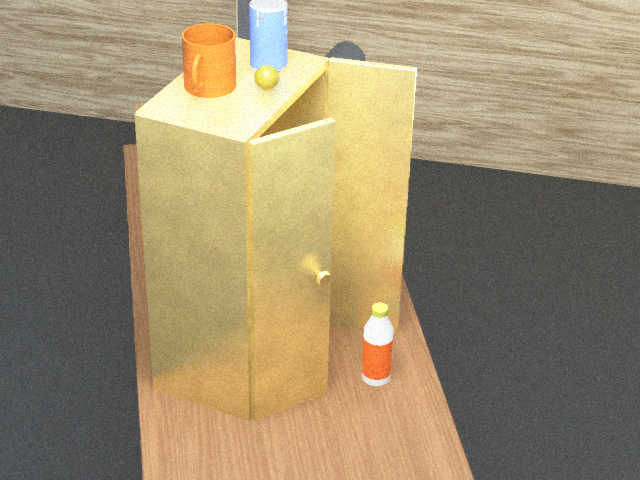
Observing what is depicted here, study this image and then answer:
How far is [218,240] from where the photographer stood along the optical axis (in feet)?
7.314

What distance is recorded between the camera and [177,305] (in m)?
2.354

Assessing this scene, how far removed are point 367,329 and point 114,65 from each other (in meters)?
2.952

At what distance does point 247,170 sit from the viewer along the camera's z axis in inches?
83.91

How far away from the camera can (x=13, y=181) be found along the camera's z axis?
16.026 ft

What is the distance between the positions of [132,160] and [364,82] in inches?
39.68

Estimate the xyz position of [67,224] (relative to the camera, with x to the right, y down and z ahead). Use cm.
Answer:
(-90.1, -5.5, 465.5)

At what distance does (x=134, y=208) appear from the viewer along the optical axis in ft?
9.911

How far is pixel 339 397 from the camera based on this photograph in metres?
2.493

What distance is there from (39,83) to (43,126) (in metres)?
0.182

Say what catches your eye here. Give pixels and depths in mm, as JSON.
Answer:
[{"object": "can", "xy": [268, 33], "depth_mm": 2248}, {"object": "bottle", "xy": [377, 347], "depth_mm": 2469}]

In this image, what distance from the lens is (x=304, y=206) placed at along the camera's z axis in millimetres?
2220

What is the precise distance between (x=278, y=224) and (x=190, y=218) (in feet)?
0.502

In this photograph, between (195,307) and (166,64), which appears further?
(166,64)

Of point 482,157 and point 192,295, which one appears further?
point 482,157

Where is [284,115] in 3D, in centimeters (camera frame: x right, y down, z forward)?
(-6.6, -23.2, 243.6)

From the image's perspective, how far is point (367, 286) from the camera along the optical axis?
260.3cm

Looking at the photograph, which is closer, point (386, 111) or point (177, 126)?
point (177, 126)
